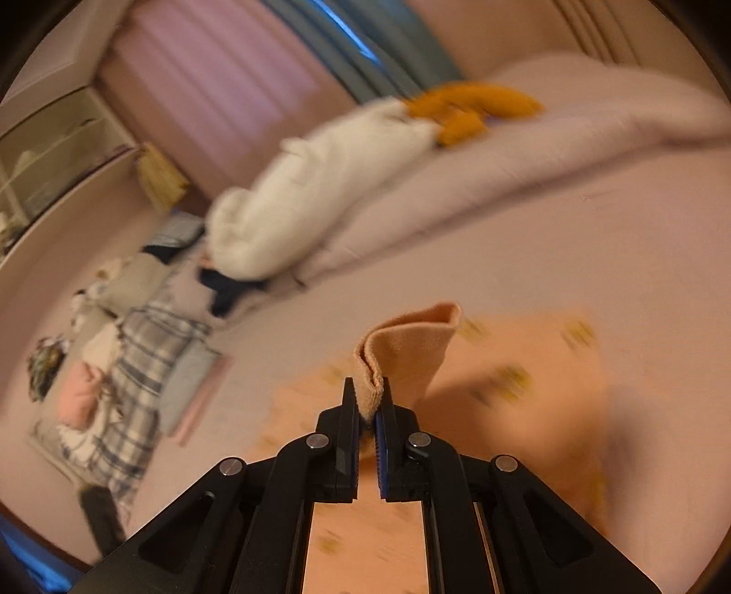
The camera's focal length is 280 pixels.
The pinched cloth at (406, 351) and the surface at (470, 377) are twelve centimetres apart.
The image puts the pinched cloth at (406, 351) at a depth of thirteen centimetres.
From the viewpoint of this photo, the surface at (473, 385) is twenty-one centimetres away.
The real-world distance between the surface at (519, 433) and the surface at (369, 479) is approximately thirteen centimetres.
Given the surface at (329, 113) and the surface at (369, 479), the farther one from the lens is the surface at (329, 113).
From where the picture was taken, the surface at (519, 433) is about sixteen centimetres away.
